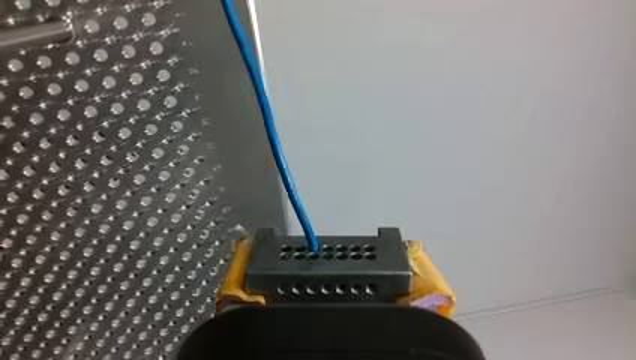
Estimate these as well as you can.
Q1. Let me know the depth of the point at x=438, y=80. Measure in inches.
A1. The camera is 39.4in from the point at x=438, y=80.

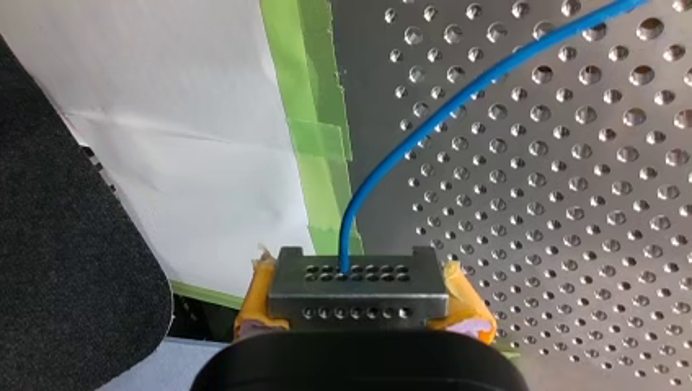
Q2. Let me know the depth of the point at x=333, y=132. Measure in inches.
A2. The camera is 11.9in from the point at x=333, y=132.

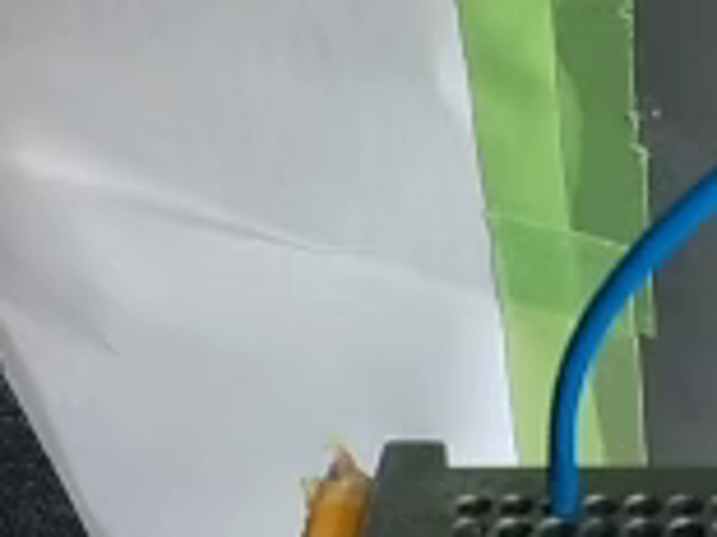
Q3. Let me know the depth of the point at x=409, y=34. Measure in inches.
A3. The camera is 12.5in from the point at x=409, y=34.

